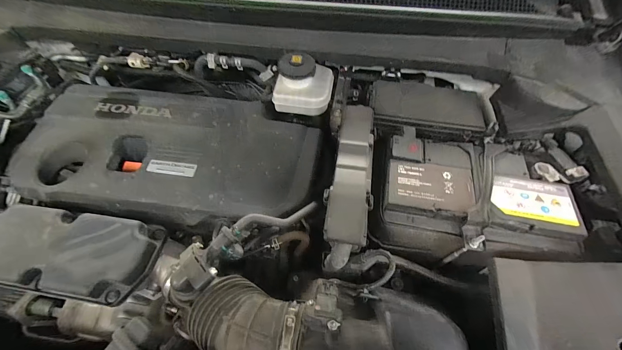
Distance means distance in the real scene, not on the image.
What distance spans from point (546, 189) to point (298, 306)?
40.6 centimetres

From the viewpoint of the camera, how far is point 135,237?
42.2cm

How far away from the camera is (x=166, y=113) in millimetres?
555

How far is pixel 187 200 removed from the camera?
45.8 centimetres

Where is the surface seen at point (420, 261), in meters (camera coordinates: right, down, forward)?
(0.195, 0.155, 0.485)

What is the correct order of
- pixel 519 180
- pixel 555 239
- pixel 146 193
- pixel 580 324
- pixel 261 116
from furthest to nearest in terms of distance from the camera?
pixel 261 116, pixel 146 193, pixel 519 180, pixel 555 239, pixel 580 324

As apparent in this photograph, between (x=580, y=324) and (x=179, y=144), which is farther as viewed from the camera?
(x=179, y=144)

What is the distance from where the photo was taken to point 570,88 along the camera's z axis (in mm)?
478

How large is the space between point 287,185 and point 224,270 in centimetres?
29.0

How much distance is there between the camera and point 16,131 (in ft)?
1.900

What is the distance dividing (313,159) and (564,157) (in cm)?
40.9

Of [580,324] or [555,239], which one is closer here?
[580,324]

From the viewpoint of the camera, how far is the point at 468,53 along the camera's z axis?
547 millimetres

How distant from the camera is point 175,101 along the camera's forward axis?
579mm

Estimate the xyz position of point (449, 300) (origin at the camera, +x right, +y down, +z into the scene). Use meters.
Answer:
(0.255, 0.232, 0.503)

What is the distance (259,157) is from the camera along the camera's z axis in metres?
0.490

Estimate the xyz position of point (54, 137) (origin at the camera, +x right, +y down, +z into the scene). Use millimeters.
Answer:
(-513, -76, 544)

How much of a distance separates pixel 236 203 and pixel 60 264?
0.866ft

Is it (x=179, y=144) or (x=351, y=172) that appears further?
(x=179, y=144)

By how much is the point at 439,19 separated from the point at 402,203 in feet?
1.277

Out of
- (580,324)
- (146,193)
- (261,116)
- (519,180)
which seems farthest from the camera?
(261,116)

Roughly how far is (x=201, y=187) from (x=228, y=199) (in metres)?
0.053

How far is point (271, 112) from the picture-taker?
1.905ft
